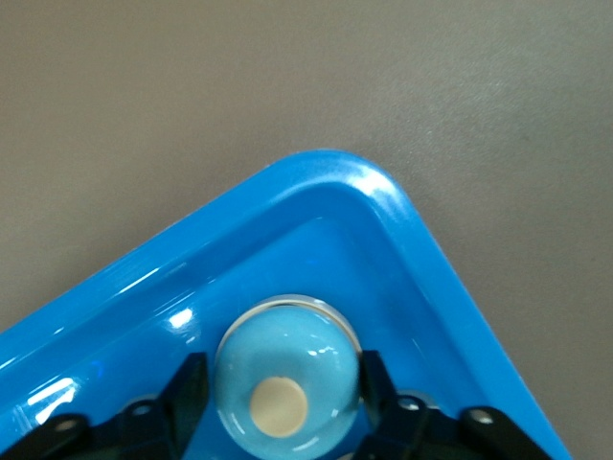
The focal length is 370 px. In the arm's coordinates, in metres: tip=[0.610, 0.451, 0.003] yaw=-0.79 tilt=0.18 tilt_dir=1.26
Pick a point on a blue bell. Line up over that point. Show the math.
Blue bell: pixel (286, 372)
Going straight down, the gripper lands at: (284, 366)
Error right in the image ≈ 0.006 m
Error up in the image ≈ 0.009 m
Image right, in the arm's axes = (cos(yaw), sin(yaw)) = (cos(-0.79), sin(-0.79)) = (0.704, -0.710)
Image up, in the arm's axes = (-sin(yaw), cos(yaw)) = (0.710, 0.704)
Move = error right · image right + error up · image up = 0.006 · (0.704, -0.710) + 0.009 · (0.710, 0.704) = (0.011, 0.002) m
New position = tip + move = (0.610, 0.451) + (0.011, 0.002) = (0.621, 0.453) m
Length of the move = √(0.011² + 0.002²) = 0.011 m
Lined up before the move (within 0.02 m)? 0.011 < 0.02, so yes
